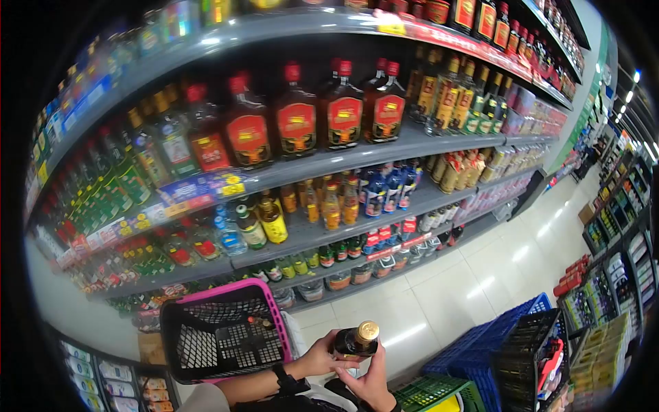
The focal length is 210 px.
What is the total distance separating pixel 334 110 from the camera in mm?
421

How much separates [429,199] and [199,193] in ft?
2.97

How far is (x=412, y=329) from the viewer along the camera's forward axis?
1257 millimetres

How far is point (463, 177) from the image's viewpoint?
2.863 ft

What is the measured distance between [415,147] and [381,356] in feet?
1.81

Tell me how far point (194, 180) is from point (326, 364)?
1.577ft

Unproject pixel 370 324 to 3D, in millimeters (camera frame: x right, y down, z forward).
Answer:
(34, 154, 259)

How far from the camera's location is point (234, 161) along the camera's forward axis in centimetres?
41.4

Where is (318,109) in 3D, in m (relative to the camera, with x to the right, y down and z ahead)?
(-0.058, -0.220, 0.413)

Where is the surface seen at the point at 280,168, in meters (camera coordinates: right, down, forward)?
(-0.152, -0.102, 0.472)

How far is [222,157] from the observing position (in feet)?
1.31

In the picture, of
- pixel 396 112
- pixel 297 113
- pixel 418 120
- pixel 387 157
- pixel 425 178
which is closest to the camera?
pixel 297 113

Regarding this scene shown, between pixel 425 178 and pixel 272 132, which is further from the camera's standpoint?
pixel 425 178

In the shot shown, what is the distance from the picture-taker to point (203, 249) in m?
0.57

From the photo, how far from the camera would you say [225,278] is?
2.495 feet

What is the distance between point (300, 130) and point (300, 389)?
0.57m

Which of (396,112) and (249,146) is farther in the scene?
(396,112)

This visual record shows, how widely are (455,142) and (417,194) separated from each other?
346mm

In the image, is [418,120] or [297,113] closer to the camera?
[297,113]

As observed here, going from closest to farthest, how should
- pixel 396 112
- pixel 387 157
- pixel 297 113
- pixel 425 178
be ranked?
pixel 297 113, pixel 396 112, pixel 387 157, pixel 425 178

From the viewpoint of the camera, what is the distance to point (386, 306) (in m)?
1.40

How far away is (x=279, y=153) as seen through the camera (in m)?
0.45

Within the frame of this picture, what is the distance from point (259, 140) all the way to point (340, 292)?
1.12 metres
